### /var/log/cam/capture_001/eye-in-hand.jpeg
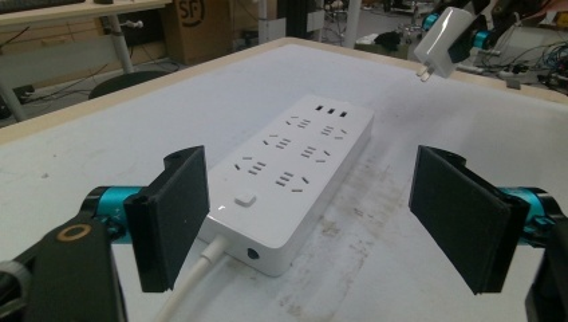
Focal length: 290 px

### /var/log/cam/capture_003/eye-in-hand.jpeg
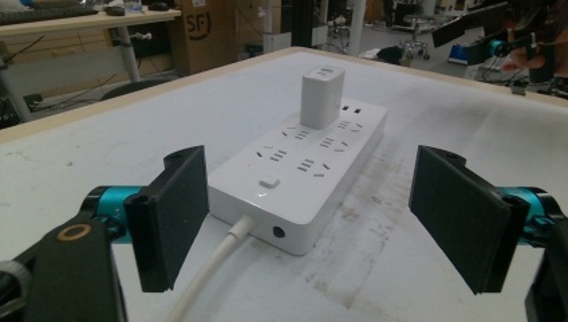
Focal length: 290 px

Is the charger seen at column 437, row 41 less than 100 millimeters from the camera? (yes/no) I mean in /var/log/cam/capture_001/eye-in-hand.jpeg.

no

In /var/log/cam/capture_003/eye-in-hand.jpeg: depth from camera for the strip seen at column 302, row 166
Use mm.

230

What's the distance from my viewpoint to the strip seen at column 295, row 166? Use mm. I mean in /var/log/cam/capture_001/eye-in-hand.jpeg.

237

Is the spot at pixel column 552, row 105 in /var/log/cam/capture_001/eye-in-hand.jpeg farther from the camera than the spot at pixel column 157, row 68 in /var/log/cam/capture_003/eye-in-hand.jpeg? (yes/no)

no

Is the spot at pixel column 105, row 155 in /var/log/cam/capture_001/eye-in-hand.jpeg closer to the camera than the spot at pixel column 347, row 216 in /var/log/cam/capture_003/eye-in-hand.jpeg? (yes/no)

no

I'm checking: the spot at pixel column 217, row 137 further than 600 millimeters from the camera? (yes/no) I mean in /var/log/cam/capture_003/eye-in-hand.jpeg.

no

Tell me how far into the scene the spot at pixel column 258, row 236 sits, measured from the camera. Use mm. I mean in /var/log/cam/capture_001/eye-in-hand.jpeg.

178

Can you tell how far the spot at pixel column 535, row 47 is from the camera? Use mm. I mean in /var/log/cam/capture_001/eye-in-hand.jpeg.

3128

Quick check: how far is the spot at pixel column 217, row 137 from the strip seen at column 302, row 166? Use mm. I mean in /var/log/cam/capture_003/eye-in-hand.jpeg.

132

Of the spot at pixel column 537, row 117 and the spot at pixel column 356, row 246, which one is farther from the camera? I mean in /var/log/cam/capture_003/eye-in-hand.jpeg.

spot at pixel column 537, row 117

